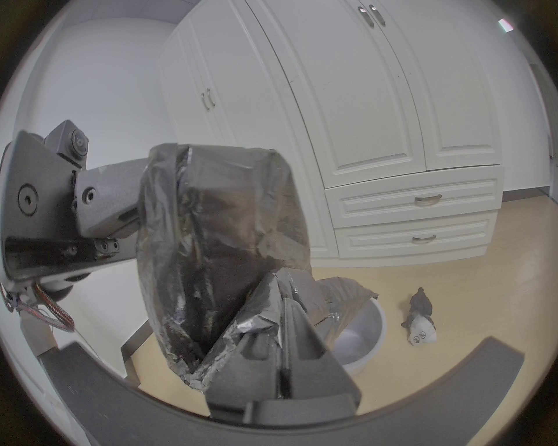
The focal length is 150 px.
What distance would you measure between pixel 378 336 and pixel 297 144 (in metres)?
0.657

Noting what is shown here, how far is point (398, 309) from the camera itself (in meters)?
0.438

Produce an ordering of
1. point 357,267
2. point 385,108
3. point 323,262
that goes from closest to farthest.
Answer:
point 385,108
point 357,267
point 323,262

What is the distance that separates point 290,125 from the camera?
0.523m

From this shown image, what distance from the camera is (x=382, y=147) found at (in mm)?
427

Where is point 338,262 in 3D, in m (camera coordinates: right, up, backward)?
(0.316, -0.207, -0.760)

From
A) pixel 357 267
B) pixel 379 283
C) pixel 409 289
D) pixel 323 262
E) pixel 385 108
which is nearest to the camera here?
pixel 385 108

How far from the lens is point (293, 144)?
0.558 m

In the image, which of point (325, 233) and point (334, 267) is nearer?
point (325, 233)

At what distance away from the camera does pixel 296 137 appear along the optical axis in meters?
0.540

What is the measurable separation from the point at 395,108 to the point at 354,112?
14.5 centimetres

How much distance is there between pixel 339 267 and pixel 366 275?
0.160 m

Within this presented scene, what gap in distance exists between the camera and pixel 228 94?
539 millimetres

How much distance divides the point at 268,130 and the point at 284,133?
7.5cm

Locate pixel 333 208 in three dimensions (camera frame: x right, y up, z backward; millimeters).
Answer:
(230, 66, -611)

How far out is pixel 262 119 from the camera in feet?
1.809

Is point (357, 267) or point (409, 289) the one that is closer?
point (409, 289)

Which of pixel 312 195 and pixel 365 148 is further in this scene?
pixel 312 195

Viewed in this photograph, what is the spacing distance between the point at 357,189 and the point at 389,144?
20.3 cm

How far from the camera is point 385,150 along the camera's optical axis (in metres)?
0.426

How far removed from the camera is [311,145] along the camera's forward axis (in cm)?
53.3

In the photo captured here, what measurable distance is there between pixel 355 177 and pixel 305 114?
11.81 inches

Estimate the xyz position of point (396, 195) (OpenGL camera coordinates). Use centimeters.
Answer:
(43.5, 10.5, -46.8)
